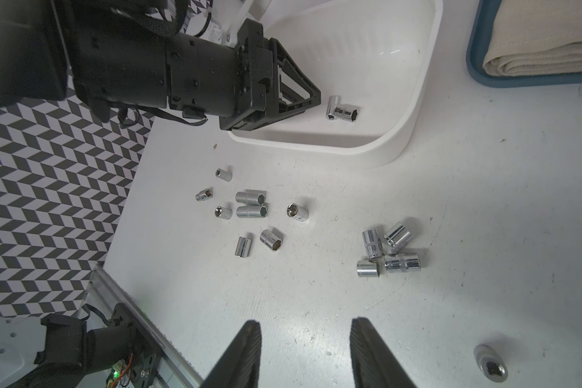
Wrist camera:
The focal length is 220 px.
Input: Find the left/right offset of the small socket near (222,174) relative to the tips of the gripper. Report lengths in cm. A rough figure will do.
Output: 11 cm to the left
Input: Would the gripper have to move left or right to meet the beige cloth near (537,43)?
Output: right
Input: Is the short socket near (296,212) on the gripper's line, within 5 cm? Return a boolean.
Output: true
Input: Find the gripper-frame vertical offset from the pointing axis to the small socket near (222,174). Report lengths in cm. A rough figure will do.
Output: 3 cm down
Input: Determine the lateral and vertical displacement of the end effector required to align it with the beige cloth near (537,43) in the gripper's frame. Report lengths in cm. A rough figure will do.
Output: 19 cm to the right; 11 cm up
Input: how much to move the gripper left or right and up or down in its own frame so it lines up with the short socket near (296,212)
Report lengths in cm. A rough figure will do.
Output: 1 cm to the right; 4 cm down
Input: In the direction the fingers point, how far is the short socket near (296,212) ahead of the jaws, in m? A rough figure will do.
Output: 0.16 m
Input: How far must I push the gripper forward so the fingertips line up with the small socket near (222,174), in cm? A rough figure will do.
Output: 26 cm
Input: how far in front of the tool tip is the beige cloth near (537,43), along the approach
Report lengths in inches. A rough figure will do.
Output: 6 in
